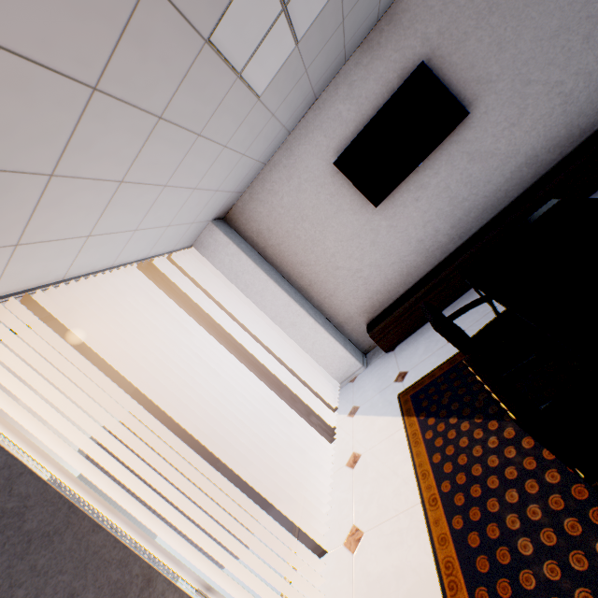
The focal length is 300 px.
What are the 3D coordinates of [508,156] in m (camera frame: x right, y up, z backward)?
(2.53, 1.72, -3.61)

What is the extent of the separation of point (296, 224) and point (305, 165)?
781 millimetres

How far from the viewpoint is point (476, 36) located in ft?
10.9

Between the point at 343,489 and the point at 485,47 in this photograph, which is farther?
the point at 485,47

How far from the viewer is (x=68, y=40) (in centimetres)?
116

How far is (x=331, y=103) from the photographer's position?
148 inches

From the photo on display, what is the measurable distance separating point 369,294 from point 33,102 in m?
3.90

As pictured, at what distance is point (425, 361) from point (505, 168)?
256 centimetres

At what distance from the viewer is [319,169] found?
4.01 metres

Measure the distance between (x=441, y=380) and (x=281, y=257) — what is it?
105 inches

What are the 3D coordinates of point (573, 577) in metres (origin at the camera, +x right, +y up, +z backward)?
(1.17, -1.19, -1.27)

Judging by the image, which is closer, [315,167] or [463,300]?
[463,300]

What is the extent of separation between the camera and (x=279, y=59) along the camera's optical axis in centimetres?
241

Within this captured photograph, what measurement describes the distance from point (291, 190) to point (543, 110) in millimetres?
3050

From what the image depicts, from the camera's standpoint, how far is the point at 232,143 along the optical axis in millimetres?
2854

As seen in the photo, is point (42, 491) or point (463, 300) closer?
point (42, 491)

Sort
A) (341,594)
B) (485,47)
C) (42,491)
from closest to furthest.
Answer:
(42,491) → (341,594) → (485,47)

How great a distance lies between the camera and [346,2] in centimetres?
255

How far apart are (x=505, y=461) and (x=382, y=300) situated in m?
2.74

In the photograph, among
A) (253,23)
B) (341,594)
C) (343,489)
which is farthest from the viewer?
(343,489)

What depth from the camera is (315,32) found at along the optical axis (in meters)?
2.53

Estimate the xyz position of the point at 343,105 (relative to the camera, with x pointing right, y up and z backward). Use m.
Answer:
(0.55, 2.42, -3.74)

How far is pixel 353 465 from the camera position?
2.94 meters
